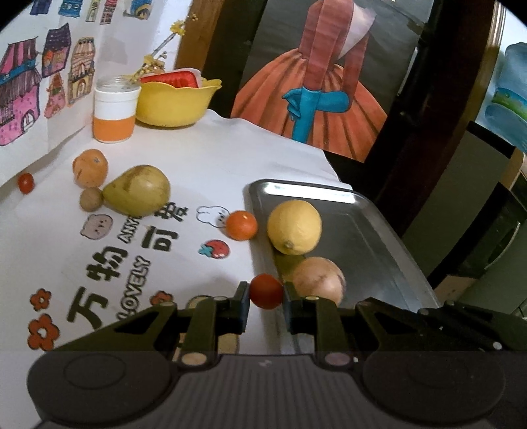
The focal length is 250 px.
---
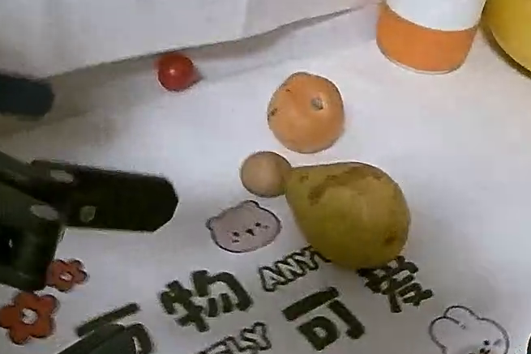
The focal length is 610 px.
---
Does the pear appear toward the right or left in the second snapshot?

right

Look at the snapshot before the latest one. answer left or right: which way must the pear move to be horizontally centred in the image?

right

